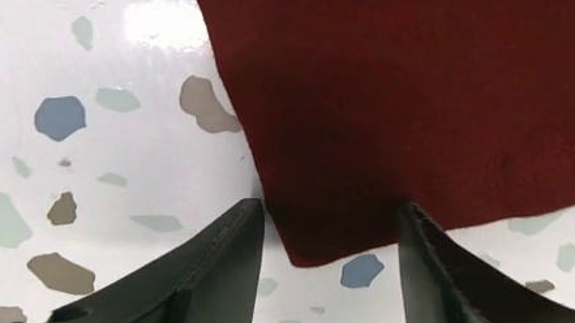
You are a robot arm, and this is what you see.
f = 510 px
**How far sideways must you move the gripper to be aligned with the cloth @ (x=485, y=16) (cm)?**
Looks like 4.0 centimetres to the right.

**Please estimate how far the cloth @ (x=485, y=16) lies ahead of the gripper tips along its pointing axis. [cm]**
About 2.2 centimetres.

